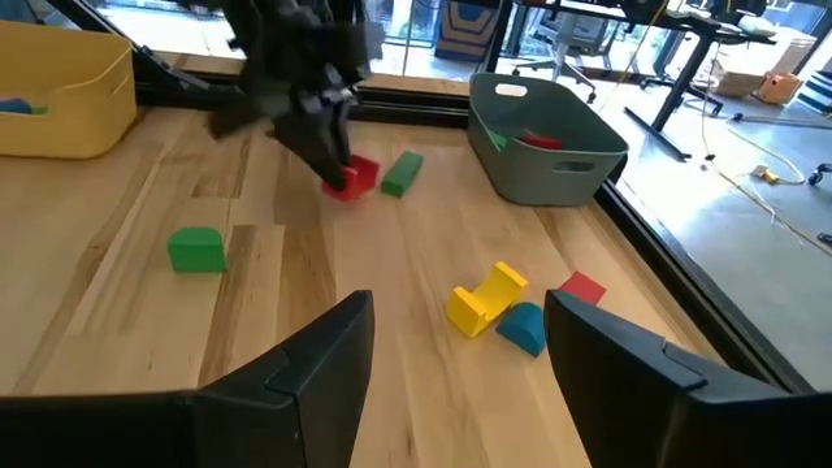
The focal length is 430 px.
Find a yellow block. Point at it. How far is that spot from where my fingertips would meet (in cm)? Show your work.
Where the fingertips would meet: at (465, 307), depth ≈ 10.9 cm
Yellow block: at (475, 307), depth ≈ 31.3 cm
Ahead = object depth - fingertip depth = 31.3 - 10.9 = 20.4 cm
Right of the fingertips ≈ 2.7 cm
Down from the fingertips ≈ 3.5 cm
Total distance = sqrt(ahead^2 + right^2 + down^2) = sqrt(20.4^2 + 2.7^2 + 3.5^2) = 20.9 cm
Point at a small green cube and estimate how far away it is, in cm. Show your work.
Position in the image: (195, 242)
Edges: (168, 250), (222, 250)
Apparent span = 222 - 168 = 54 px
Physical span ≈ 3.8 cm
Depth = focal length * physical span / apparent span = 430 * 3.8 / 54 = 30.3 cm
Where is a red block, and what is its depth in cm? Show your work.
Position in the image: (585, 286)
Edges: (568, 280), (601, 297)
Apparent span = sqrt((601 - 568)^2 + (297 - 280)^2) = 37 px
Physical span ≈ 3.0 cm
Depth = focal length * physical span / apparent span = 430 * 3.0 / 37 = 34.9 cm
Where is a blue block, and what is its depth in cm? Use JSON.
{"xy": [521, 325], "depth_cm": 32.1}
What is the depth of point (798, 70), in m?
3.615
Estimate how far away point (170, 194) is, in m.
0.392
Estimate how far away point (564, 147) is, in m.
0.565
